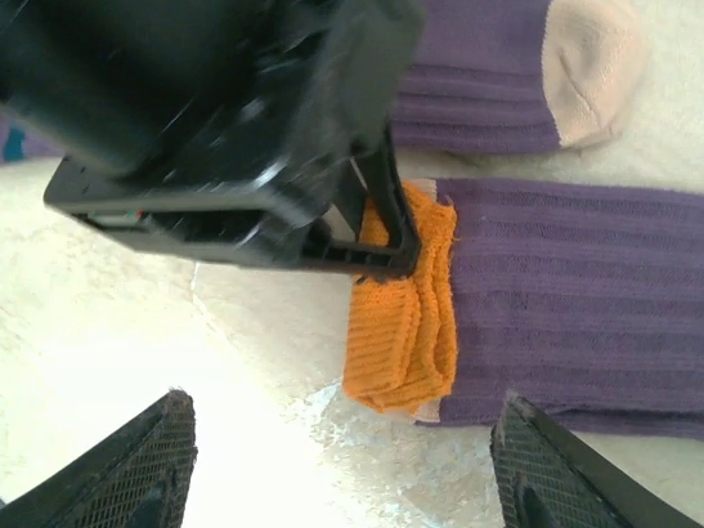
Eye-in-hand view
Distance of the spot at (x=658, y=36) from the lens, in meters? 0.205m
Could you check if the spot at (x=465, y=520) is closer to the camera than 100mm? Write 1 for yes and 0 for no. 0
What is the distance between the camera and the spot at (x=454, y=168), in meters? 0.202m
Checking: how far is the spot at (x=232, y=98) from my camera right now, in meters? 0.097m
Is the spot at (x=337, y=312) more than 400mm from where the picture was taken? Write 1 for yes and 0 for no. 0
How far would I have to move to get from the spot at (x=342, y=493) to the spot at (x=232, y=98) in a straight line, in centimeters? 14.3cm
